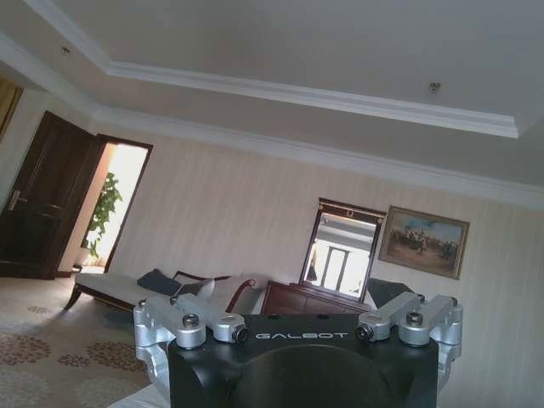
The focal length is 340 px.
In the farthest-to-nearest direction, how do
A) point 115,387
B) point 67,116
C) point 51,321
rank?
point 67,116, point 51,321, point 115,387

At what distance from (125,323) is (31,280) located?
1.410m

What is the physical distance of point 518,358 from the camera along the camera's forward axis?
2.950 meters

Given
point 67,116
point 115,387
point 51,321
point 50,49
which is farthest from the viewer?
point 67,116

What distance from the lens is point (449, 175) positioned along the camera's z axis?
341.5 cm

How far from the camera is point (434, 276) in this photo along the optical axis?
127.70 inches

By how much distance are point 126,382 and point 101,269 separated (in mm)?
2984

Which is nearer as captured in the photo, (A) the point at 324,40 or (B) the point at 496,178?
(A) the point at 324,40

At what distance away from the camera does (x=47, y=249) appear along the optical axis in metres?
3.952

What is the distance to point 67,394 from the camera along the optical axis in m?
1.813

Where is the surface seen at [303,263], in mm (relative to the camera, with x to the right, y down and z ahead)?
(341, 594, 3508)

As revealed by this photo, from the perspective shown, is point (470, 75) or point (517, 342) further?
point (517, 342)

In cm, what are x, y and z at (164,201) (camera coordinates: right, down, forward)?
(-127.1, -7.1, 400.3)

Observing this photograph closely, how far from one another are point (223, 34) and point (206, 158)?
1.749 meters

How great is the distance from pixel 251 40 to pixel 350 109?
96.5 centimetres

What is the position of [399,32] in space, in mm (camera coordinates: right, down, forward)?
(774, -1046, 2003)

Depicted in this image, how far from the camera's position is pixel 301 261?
3.543m

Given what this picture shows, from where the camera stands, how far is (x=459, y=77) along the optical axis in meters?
2.229

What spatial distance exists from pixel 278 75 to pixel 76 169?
281.3 cm

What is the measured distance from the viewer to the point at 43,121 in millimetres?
3656

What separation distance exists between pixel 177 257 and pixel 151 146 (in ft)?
4.767

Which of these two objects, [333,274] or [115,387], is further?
[333,274]

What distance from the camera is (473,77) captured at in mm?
2192
